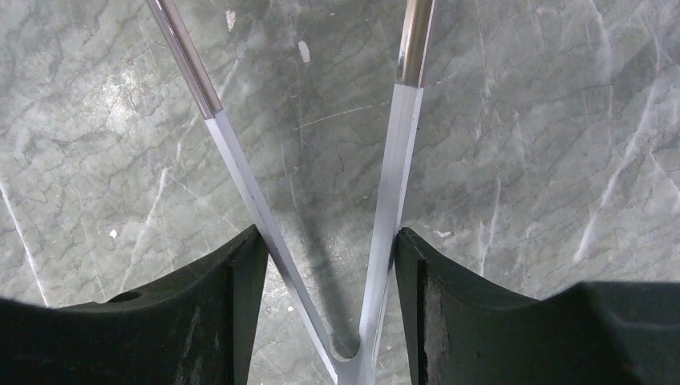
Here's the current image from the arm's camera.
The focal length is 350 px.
The point at <630, 288> appears at a camera distance of 34 millimetres.
The point at <115, 46> sits 143 millimetres from the camera.
The point at <247, 73> is at a depth of 144 millimetres.
The point at <75, 205> lies at roughly 168 millimetres from the camera.
